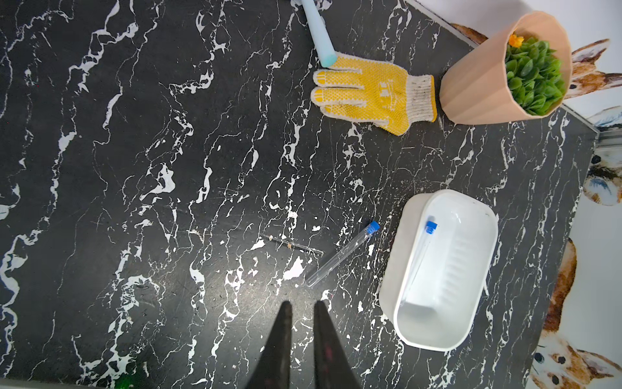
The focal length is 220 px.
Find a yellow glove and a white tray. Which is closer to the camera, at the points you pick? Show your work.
Yellow glove: pixel (370, 91), depth ≈ 36.2 cm
White tray: pixel (431, 319), depth ≈ 41.6 cm
Comparison: 36.2 < 41.6
Closer to the camera: yellow glove
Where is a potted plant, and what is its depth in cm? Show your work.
Location: (489, 84)
Edges: (484, 41), (535, 118)
Apparent span = √((535 - 484)² + (118 - 41)²) = 92 px
True span ≈ 12.8 cm
Distance from the camera = focal length · true span / apparent span = 220 · 12.8 / 92 = 30.6 cm
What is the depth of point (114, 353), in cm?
30.8
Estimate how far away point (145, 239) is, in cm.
30.9
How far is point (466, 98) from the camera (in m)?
0.35
